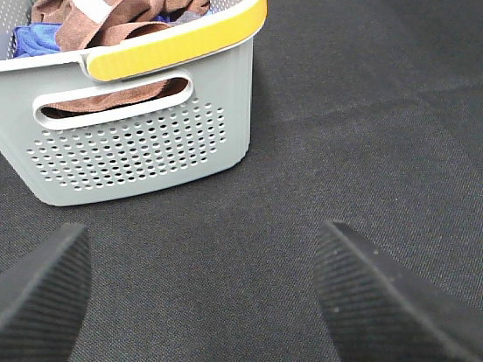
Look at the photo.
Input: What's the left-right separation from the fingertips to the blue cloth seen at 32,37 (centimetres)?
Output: left: 18.6
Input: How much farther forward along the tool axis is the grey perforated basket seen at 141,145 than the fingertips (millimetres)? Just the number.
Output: 256
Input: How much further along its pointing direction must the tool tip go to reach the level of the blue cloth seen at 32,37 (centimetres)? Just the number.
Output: 40.6
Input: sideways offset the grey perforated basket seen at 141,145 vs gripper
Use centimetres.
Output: left: 5.0
